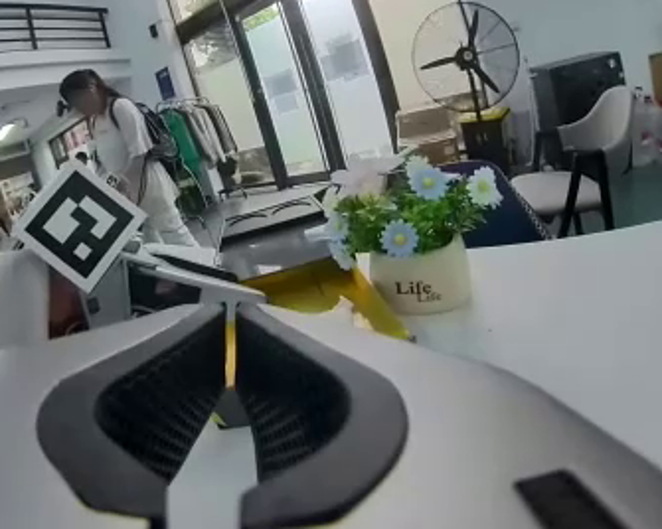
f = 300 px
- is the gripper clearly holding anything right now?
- no, it doesn't look like there's anything held between its jaws.
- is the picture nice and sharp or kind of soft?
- kind of soft and a bit grainy
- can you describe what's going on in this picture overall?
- a gripper with black jaws is over a white table in a bright indoor space, with a potted plant and something yellow just beyond it. in the background there's a person with long dark hair, a rack of clothes, glass doors, a large fan and a chair.
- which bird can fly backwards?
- a hummingbird
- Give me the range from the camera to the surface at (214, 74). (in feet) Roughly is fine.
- 10 feet.
